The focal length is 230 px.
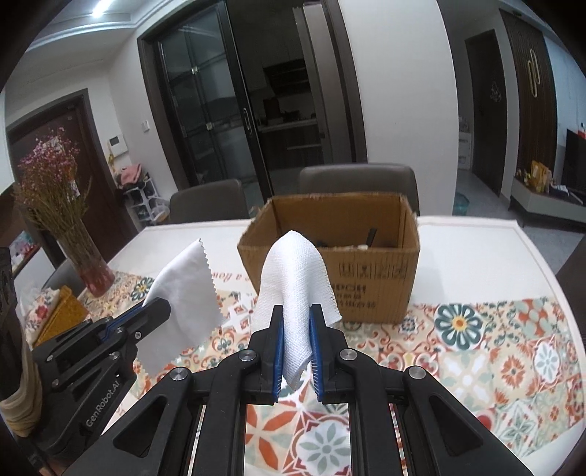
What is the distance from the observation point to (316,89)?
1233mm

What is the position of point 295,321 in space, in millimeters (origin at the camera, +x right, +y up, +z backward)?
(-1, -34, -108)

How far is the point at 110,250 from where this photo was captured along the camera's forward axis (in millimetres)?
1597

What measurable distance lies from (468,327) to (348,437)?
0.244 m

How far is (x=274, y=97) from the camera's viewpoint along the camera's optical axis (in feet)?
9.636

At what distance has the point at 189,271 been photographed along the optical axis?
0.158m

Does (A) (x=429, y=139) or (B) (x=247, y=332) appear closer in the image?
(B) (x=247, y=332)

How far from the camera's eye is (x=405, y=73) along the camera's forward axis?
2.716 ft

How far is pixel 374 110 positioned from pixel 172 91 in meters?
1.550

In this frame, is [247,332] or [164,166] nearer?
[247,332]

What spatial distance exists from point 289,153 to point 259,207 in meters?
1.822

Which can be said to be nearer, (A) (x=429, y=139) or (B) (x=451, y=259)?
(B) (x=451, y=259)

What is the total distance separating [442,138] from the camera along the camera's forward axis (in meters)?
0.990

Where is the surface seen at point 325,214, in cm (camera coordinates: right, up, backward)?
(4.9, 6.7, -38.7)

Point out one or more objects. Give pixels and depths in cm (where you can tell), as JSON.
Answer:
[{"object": "thicker woven white cloth", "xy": [293, 282], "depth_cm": 12.4}, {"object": "open brown cardboard box", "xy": [370, 275], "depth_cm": 25.8}, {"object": "yellow basket", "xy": [62, 315]}]

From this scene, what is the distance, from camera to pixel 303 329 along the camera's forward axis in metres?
0.106

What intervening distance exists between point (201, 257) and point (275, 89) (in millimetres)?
3651

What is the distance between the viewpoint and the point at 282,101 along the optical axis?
2.973 meters
